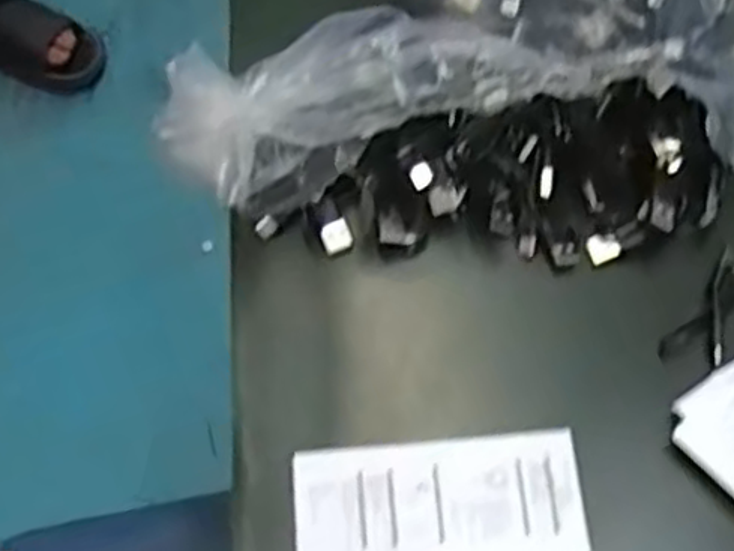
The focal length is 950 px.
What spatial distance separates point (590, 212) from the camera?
459mm

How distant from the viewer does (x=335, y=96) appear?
0.425 metres

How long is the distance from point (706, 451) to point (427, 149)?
0.594 feet

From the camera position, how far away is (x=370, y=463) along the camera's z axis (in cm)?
40.7

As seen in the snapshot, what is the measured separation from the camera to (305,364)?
435 millimetres

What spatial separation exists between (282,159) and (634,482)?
8.28 inches

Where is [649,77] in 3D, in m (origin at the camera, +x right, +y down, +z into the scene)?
(0.126, -0.087, 0.433)

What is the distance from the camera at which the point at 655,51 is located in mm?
421

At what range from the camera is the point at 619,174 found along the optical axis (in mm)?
464

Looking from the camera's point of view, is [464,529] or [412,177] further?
[412,177]

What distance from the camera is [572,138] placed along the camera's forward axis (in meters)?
0.462

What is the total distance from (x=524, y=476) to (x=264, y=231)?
0.558 ft

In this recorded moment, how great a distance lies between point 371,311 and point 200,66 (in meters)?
0.131

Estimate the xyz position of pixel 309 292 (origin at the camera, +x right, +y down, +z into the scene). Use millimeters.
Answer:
(-27, 9, 455)

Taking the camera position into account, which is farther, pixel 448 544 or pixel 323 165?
pixel 323 165

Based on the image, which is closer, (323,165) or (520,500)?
(520,500)

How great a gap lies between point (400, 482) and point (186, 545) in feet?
0.713

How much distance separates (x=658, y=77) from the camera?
43.2cm

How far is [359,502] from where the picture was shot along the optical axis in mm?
398

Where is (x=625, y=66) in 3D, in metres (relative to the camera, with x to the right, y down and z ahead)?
(0.111, -0.089, 0.418)

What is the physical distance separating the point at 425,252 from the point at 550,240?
59 millimetres
